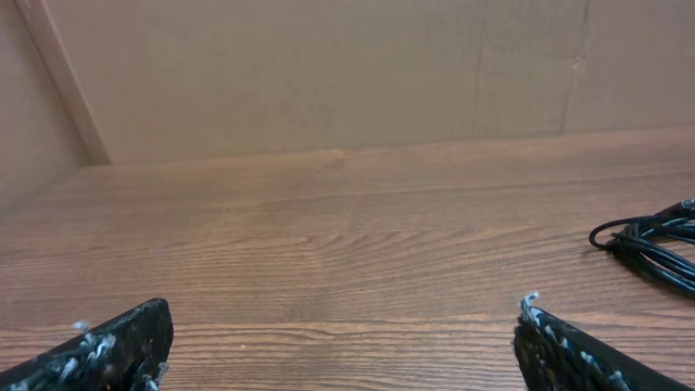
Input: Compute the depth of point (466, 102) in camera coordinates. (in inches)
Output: Looks like 22.8 in.
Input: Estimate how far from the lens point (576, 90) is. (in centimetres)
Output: The camera is 55.9 cm from point (576, 90).
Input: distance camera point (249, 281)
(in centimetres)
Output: Close to 35.5 cm.
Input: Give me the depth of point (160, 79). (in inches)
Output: That's 23.1 in.
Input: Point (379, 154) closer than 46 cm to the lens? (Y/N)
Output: N.
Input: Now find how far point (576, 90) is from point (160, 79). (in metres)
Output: About 0.681 m, straight-line.
